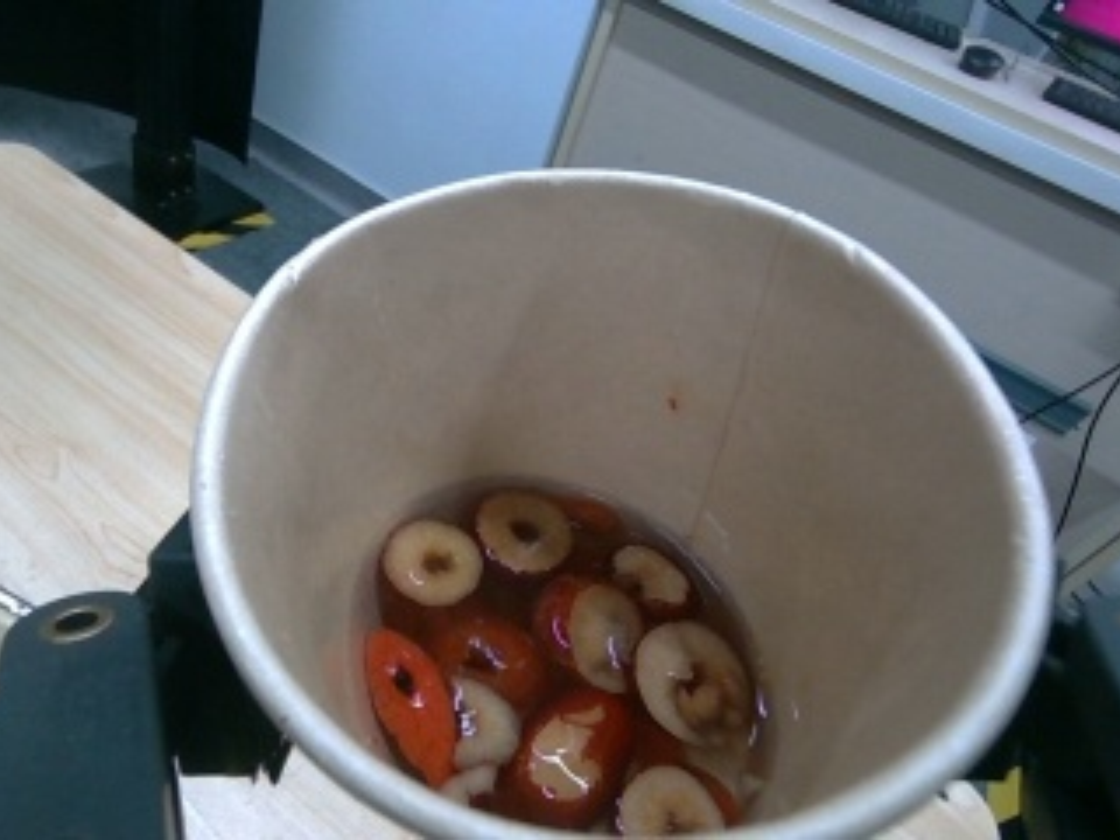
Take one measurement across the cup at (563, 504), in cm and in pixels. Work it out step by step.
Physical size ≈ 7.6 cm
Endpoints: (194, 504), (1044, 504)
Size in the image = 1044 − 194 = 850 px
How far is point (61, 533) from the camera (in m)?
0.36
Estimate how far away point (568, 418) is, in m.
0.13
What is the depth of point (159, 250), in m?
0.54
